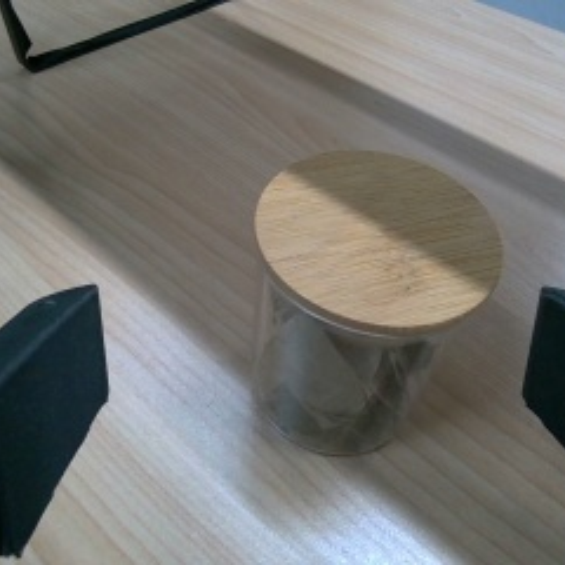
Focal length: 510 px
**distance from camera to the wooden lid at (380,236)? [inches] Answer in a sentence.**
From the viewpoint of this photo, the wooden lid at (380,236) is 5.4 inches away.

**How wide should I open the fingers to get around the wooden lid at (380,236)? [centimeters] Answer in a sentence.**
The real width of the wooden lid at (380,236) is roughly 6.5 centimeters.

